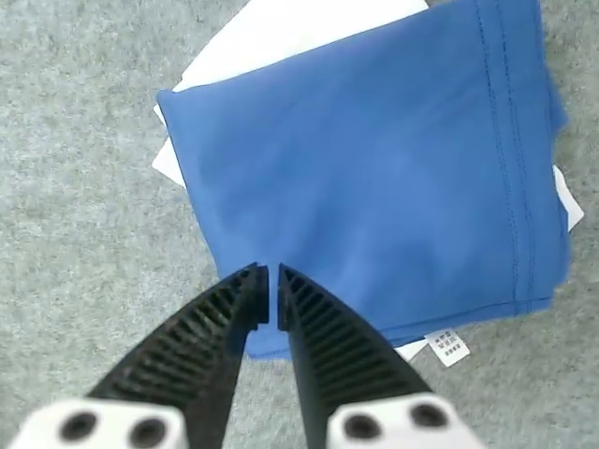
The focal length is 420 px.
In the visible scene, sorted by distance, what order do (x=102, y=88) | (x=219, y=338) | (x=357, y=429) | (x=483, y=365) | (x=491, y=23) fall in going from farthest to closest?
(x=483, y=365) > (x=102, y=88) > (x=491, y=23) > (x=219, y=338) > (x=357, y=429)

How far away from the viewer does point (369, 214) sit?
19.0cm

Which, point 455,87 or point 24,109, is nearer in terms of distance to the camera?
point 455,87

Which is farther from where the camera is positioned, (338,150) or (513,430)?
(513,430)

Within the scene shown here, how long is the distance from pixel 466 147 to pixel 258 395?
192 mm

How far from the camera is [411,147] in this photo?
7.16 inches

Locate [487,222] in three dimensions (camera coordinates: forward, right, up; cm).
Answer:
(18.4, 8.4, -0.2)

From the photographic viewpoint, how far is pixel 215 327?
0.335 ft

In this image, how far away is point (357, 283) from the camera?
0.20 m

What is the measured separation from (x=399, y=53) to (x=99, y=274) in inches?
8.03

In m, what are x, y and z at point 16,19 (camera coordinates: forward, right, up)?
(0.218, -0.143, 0.103)

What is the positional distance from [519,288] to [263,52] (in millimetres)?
164

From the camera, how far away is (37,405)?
0.931 feet

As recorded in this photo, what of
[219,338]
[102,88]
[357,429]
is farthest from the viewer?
[102,88]

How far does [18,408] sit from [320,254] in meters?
0.24

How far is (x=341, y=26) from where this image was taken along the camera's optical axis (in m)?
0.20

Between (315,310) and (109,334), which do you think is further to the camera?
(109,334)

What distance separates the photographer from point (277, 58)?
211mm

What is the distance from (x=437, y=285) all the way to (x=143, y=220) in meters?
0.16

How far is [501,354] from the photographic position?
24.9 centimetres

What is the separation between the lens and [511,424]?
261 mm

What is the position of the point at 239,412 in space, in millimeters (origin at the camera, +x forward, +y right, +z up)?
(273, -35, -124)

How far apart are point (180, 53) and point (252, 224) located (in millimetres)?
97
